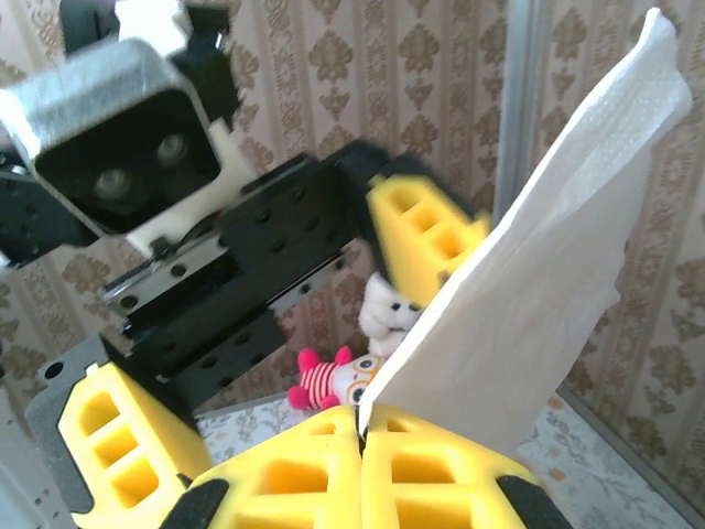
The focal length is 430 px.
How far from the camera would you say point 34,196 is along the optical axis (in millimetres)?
204

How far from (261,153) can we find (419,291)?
0.56 metres

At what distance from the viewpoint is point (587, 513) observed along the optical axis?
0.57 metres

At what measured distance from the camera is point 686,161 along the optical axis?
505 mm

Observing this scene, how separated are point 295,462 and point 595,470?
71.7 cm

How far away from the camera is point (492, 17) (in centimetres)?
67.9

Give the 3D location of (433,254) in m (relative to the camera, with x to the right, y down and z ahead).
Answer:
(0.026, -0.003, 0.143)

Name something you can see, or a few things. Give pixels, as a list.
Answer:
- white napkin (529, 277)

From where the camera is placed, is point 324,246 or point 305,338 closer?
point 324,246

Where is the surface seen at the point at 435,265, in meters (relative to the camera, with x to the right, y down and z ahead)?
(0.026, 0.000, 0.141)

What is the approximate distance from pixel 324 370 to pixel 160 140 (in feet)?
2.24

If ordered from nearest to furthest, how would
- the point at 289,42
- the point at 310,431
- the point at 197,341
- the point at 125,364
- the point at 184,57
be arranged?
the point at 310,431 → the point at 184,57 → the point at 125,364 → the point at 197,341 → the point at 289,42

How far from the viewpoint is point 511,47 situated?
27.66 inches

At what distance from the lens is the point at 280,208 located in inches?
6.52

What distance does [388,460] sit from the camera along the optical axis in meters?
0.07

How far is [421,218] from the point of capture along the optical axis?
153mm

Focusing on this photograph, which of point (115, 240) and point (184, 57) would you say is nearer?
point (184, 57)

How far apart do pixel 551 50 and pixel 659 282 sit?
0.39 m
